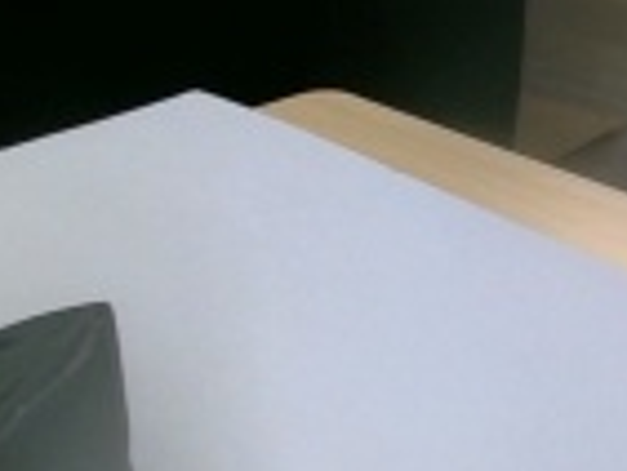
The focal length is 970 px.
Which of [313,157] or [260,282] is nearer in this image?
[260,282]

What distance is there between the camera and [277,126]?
0.582 meters

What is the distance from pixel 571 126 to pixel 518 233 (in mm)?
1714

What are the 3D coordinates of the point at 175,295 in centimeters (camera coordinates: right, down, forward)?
(-5.5, 2.5, 42.0)

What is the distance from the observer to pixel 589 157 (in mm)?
2082

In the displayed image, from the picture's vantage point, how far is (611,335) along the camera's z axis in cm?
35.8

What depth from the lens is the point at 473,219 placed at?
45.4 centimetres

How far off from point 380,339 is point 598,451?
10.2 cm

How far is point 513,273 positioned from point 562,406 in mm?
95

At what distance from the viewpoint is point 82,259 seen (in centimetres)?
45.8

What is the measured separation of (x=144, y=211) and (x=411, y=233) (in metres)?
0.134

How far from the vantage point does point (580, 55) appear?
1.725 m

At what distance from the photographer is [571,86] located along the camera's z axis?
5.802 feet

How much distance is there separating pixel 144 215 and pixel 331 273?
114mm

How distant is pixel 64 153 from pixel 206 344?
226mm

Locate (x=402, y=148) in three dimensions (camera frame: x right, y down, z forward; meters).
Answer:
(0.056, -0.052, 0.591)

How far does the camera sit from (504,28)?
138.3cm

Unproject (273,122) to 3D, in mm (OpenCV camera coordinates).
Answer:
(-20, -66, 588)

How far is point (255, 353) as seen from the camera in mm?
375
